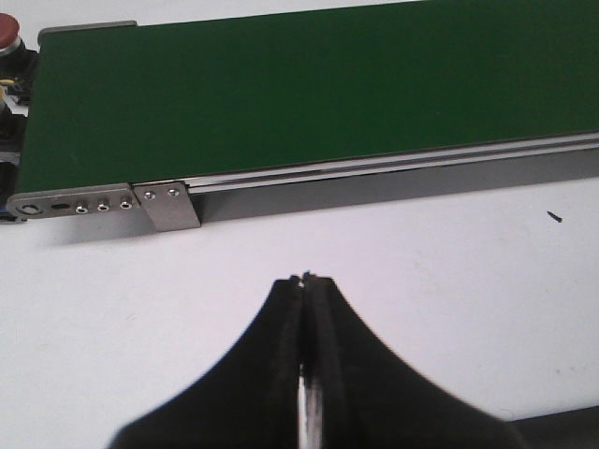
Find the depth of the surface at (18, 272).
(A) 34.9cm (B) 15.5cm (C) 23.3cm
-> A
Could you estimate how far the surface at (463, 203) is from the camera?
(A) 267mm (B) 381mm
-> B
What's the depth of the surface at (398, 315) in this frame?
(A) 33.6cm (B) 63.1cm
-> A
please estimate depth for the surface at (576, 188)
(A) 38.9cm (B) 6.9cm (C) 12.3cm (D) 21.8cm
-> A
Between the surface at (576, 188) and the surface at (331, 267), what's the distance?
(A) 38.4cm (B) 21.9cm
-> B
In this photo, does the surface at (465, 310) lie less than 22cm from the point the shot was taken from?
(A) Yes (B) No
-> B
